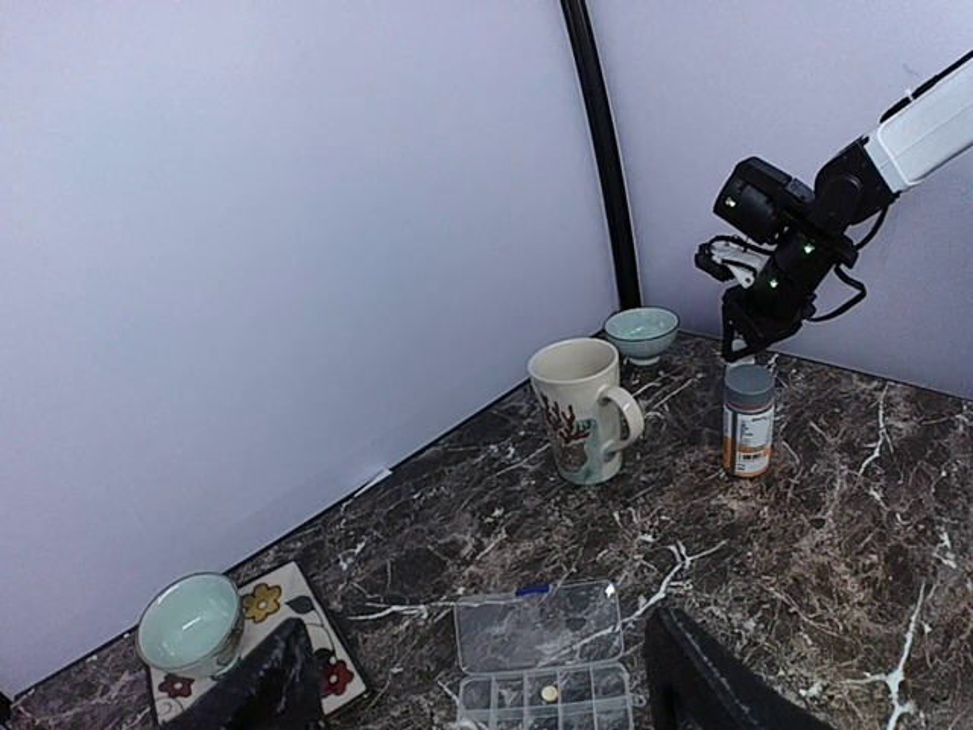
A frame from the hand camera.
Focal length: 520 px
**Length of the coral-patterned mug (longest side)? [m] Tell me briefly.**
Roughly 0.156 metres at its longest.

